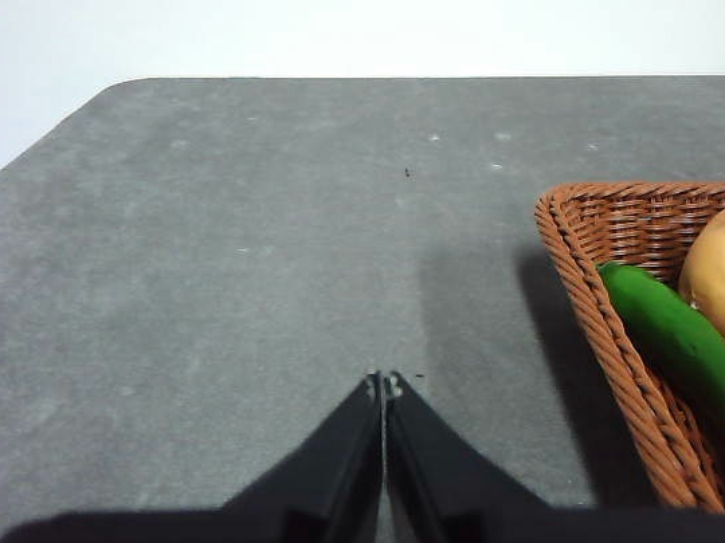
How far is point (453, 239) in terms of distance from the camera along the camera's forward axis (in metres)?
0.415

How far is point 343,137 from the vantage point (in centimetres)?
57.4

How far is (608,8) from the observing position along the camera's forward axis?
0.689m

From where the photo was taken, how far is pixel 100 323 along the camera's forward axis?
0.343m

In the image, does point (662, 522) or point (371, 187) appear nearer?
point (662, 522)

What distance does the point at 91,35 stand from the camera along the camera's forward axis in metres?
0.701

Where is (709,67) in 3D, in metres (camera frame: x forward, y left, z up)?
(0.727, -0.420, 0.247)

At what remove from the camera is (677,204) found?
1.111ft

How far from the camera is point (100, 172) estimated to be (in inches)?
20.14

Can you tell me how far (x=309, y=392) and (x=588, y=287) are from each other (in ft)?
0.454

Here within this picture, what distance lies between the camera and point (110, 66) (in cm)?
71.8

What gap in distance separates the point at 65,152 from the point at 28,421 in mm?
338

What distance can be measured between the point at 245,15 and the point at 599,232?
511 millimetres

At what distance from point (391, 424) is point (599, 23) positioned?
2.364ft

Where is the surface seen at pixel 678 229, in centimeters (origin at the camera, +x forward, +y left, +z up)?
(34.2, -18.0, 2.4)

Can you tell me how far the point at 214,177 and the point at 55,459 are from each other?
0.282 m

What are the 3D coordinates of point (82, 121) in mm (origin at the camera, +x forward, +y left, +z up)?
(629, 283, 152)

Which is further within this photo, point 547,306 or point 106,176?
point 106,176

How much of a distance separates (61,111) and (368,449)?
0.770 m

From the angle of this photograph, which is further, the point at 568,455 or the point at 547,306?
the point at 547,306

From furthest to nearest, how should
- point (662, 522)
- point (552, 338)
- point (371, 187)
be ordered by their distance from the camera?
1. point (371, 187)
2. point (552, 338)
3. point (662, 522)

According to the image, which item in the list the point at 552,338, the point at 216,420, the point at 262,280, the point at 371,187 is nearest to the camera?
the point at 216,420

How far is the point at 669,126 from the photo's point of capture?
22.89 inches
